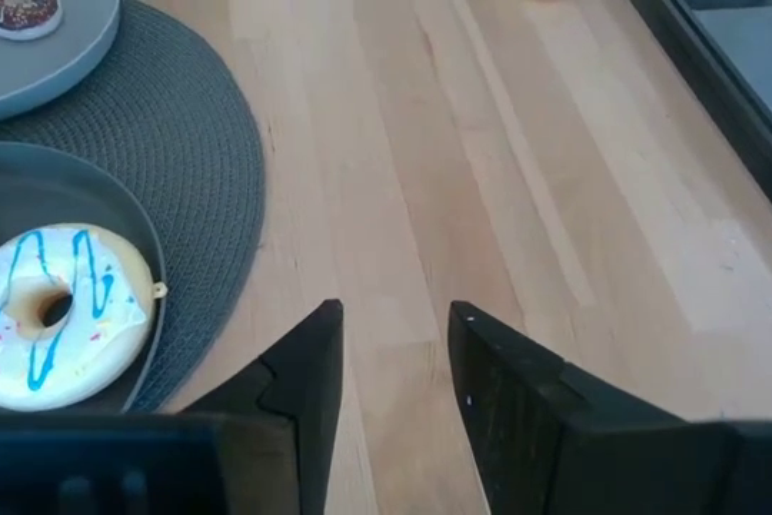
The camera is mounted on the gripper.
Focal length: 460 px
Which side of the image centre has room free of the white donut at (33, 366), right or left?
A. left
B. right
B.
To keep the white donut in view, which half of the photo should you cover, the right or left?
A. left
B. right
B.
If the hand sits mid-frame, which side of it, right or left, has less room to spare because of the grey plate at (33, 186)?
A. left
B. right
A.
